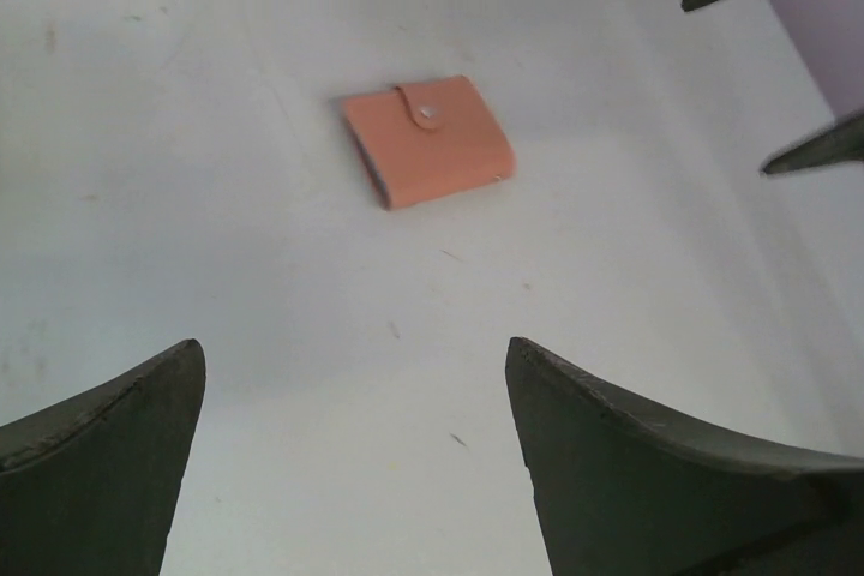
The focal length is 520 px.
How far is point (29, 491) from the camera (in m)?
0.070
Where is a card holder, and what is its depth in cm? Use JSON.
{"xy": [431, 141], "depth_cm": 32.6}
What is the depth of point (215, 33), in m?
0.320
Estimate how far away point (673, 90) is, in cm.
48.3
